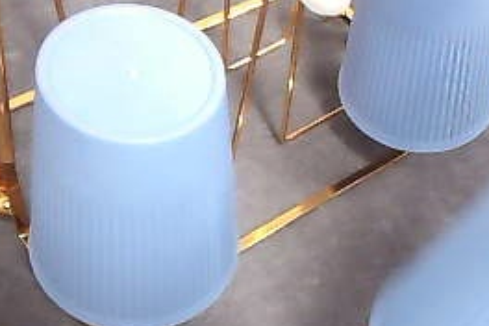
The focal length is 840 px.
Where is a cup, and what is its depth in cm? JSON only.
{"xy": [130, 158], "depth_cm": 25.9}
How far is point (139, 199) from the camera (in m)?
0.274
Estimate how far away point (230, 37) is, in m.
0.476
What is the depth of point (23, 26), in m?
0.447
